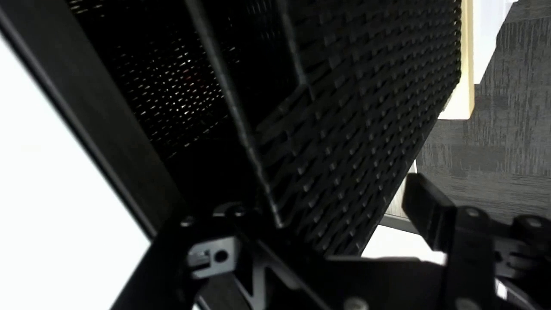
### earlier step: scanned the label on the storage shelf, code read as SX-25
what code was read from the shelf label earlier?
the shelf label code was SX-25.

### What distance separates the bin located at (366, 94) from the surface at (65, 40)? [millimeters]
150 millimeters

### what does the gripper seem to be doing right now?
it seems to be reaching for or gripping the edge of a black woven basket.

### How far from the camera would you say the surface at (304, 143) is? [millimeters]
147 millimeters

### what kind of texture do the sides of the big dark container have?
a woven, wicker-like pattern

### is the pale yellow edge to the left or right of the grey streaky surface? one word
left

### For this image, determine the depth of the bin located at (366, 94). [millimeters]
188 millimeters

